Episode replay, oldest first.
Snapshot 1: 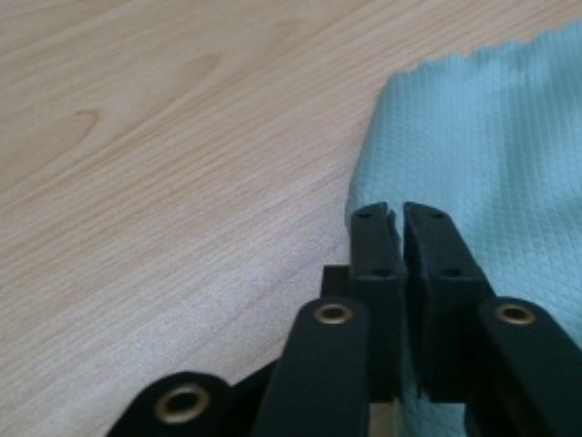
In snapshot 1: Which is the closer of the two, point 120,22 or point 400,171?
point 400,171

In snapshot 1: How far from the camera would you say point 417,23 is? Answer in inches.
7.3

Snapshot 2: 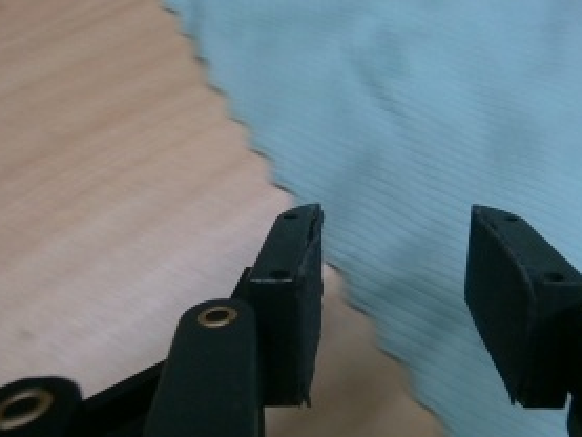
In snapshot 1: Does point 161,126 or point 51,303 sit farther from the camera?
point 161,126

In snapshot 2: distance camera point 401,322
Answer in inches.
4.5

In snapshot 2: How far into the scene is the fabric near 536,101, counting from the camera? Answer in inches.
5.4

